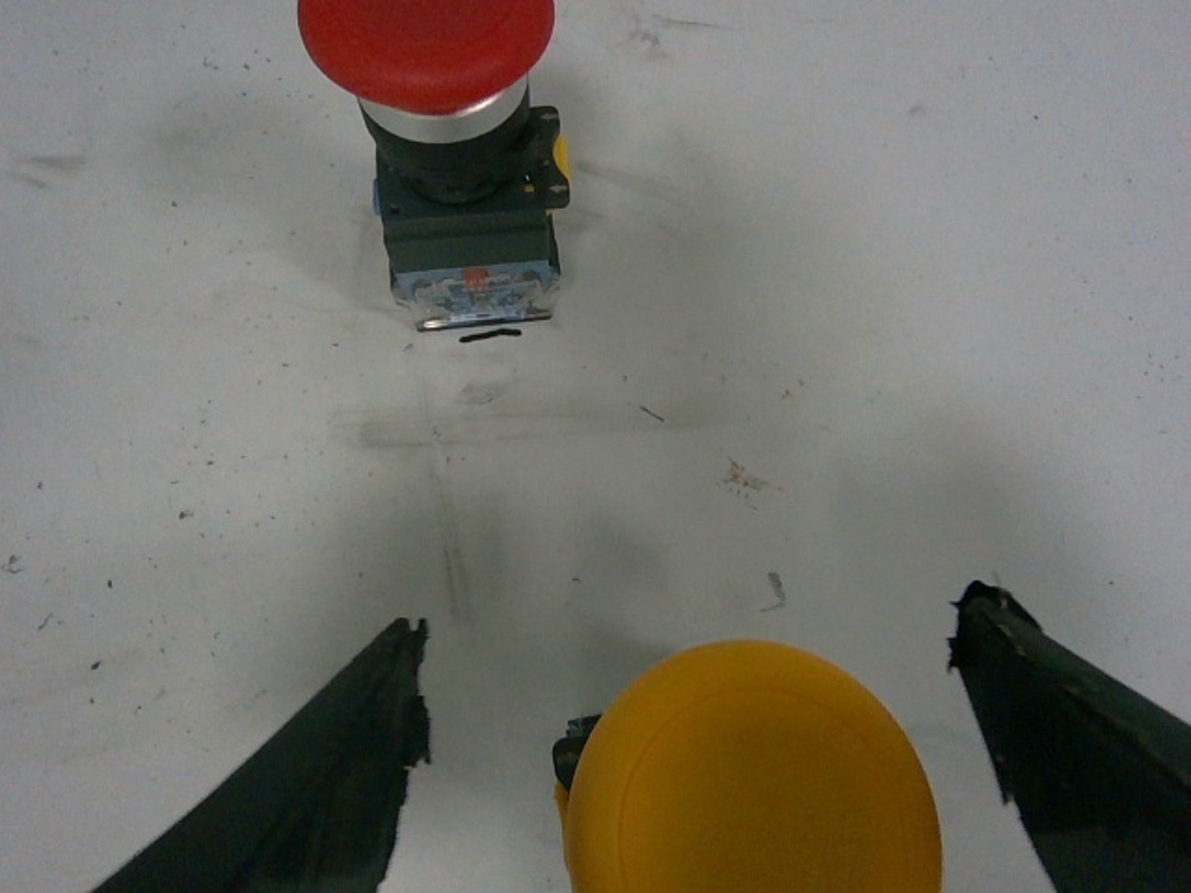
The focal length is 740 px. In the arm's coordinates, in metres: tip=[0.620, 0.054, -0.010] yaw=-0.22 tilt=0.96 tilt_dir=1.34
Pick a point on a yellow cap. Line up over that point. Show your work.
Yellow cap: pixel (747, 771)
Where the gripper would land: (628, 679)
Gap right in the image ≈ 0.007 m
Gap up in the image ≈ -0.019 m
Image right, in the arm's axes = (cos(yaw), sin(yaw)) = (cos(-0.22), sin(-0.22)) = (0.976, -0.218)
Image up, in the arm's axes = (-sin(yaw), cos(yaw)) = (0.218, 0.976)
Move = gap right × image right + gap up × image up = 0.007 × (0.976, -0.218) + (-0.019) × (0.218, 0.976) = (0.003, -0.020) m
Goal = tip + move = (0.620, 0.054) + (0.003, -0.020) = (0.623, 0.034) m
Length of the move = √(0.003² + (-0.020)²) = 0.02022 m
Already lined up (within 0.02 m)? 0.02022 ≥ 0.02, so no
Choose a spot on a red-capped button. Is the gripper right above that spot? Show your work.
Red-capped button: pixel (428, 56)
Where the gripper would land: (628, 679)
Gap right in the image ≈ -0.034 m
Gap up in the image ≈ 0.079 m
Image right, in the arm's axes = (cos(yaw), sin(yaw)) = (cos(-0.22), sin(-0.22)) = (0.976, -0.218)
Image up, in the arm's axes = (-sin(yaw), cos(yaw)) = (0.218, 0.976)
Move = gap right × image right + gap up × image up = -0.034 × (0.976, -0.218) + 0.079 × (0.218, 0.976) = (-0.016, 0.085) m
Goal = tip + move = (0.620, 0.054) + (-0.016, 0.085) = (0.604, 0.139) m
Length of the move = √((-0.016)² + 0.085²) = 0.086 m
Lined up (within 0.02 m)? 0.086 ≥ 0.02, so no
